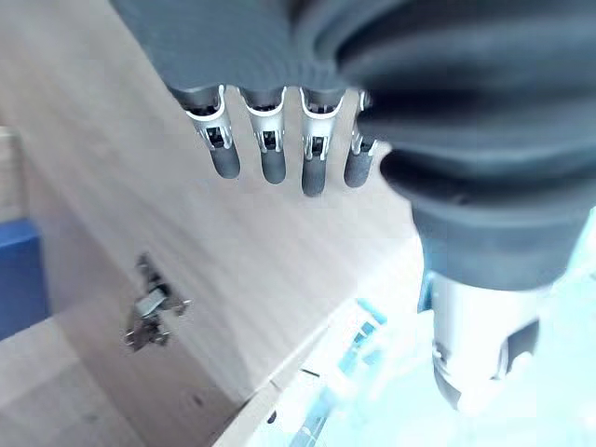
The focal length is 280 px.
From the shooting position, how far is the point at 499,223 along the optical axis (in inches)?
1.84

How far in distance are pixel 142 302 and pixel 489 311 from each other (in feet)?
0.76

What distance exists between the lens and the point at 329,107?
0.11m

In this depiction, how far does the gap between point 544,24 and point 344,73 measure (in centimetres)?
2.9

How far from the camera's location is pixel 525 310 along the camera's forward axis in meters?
0.06

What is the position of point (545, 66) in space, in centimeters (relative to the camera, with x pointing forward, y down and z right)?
(3.4, -2.0, 2.9)

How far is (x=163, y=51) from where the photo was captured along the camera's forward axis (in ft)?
0.19

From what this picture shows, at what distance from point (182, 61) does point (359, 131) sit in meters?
0.04

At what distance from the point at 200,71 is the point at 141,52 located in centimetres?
17.0

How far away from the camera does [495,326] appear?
0.07 metres

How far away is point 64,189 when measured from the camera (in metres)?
0.27

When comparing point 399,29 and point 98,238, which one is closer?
point 399,29

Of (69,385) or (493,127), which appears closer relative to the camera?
(493,127)

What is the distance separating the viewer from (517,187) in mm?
43

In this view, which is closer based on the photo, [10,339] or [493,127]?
[493,127]

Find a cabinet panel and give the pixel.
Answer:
(113, 168)

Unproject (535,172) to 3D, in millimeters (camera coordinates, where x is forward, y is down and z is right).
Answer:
(42, -9, 34)

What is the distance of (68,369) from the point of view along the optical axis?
451mm
